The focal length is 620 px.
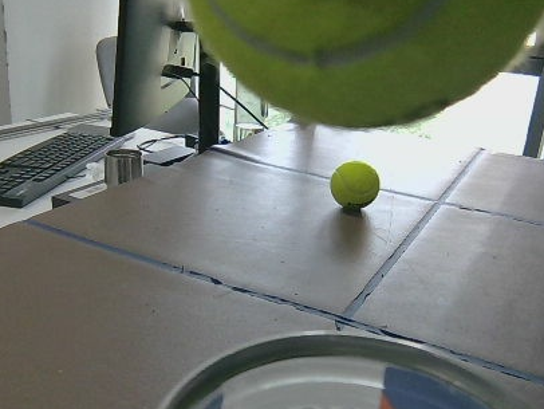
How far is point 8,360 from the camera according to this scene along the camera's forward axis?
0.477 m

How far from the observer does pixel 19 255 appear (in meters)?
0.650

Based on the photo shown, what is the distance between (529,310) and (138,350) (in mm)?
379

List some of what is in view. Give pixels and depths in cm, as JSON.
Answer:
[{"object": "ball", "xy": [370, 6], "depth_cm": 11.3}]

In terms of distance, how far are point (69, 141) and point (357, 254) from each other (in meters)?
0.870

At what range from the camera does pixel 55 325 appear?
0.527 meters

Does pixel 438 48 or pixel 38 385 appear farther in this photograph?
pixel 38 385

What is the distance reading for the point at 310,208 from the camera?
0.844 meters

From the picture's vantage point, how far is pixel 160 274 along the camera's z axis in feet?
2.070

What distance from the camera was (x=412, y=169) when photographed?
3.510ft

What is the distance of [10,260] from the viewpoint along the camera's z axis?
63.5 centimetres

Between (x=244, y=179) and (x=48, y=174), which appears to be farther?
(x=48, y=174)

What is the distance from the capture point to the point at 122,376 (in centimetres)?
46.6

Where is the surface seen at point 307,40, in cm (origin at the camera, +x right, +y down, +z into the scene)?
(0.7, -3.1, 12.0)

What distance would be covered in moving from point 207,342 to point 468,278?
310mm

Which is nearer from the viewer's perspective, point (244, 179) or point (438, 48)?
point (438, 48)

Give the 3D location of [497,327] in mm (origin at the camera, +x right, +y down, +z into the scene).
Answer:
(211, 115, 573)

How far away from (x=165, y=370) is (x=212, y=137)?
742 mm
